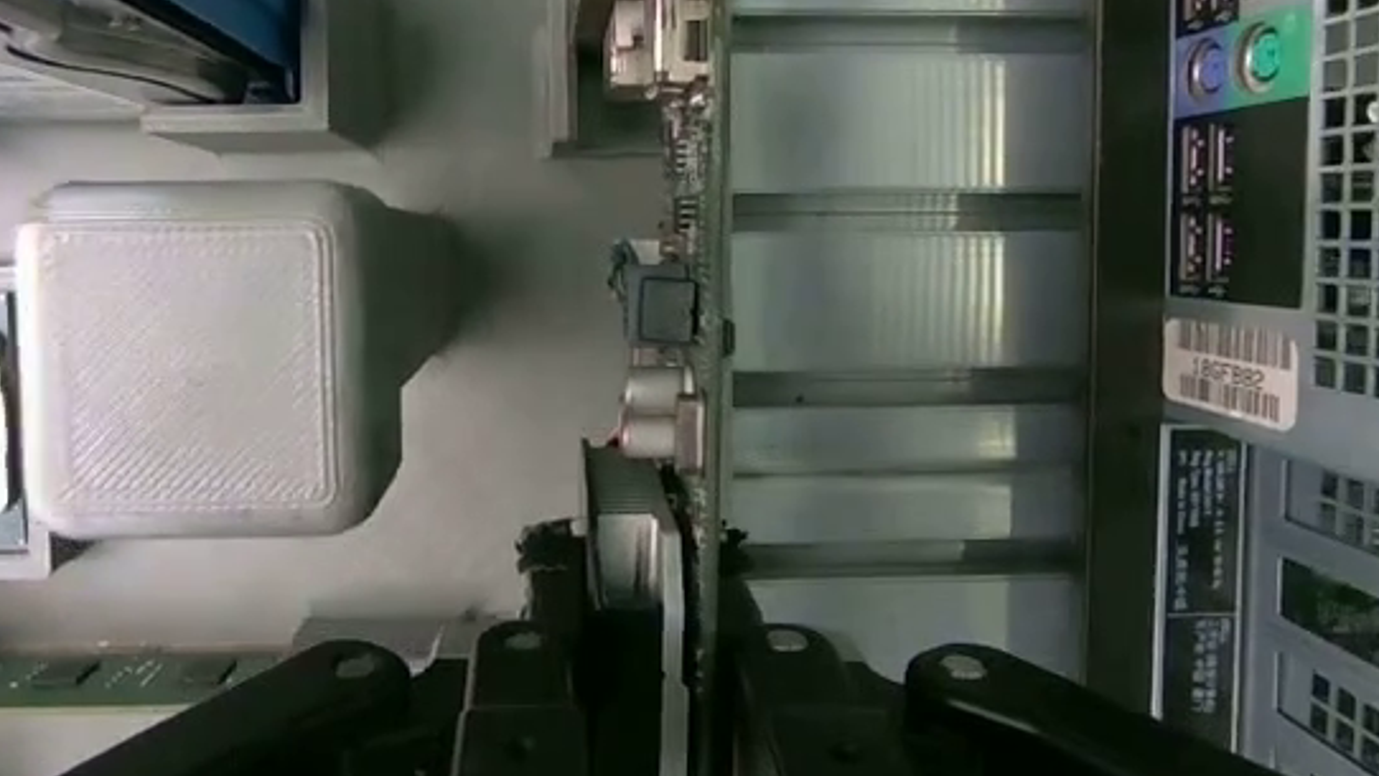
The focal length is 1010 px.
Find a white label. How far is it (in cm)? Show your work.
Position in the image: (1235, 372)
Edge pixels: (1226, 412), (1237, 326)
Span in pixels = √((1237 − 1226)² + (412 − 326)²) = 87 px
True span ≈ 1.7 cm
Distance from the camera = focal length × true span ÷ span in pixels = 1010 × 1.7 ÷ 87 = 19.7 cm
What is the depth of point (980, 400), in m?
0.225
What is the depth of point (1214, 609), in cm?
21.2
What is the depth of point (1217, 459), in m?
0.211
